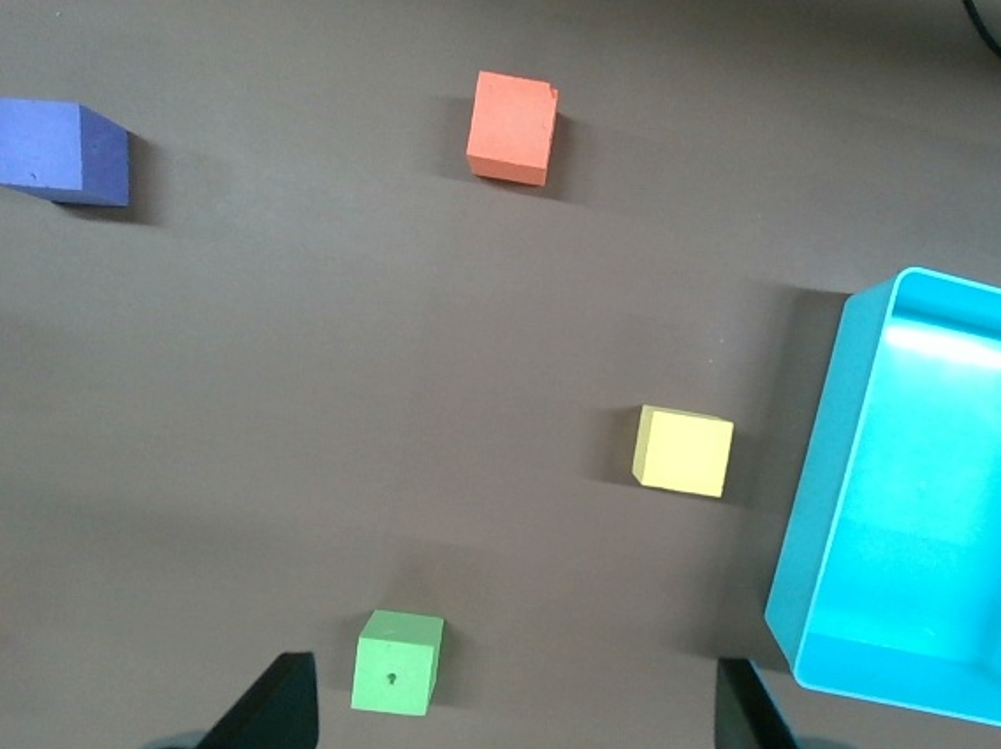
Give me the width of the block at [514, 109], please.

Probably around 5.8 cm.

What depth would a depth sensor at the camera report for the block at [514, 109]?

Depth: 49.8 cm.

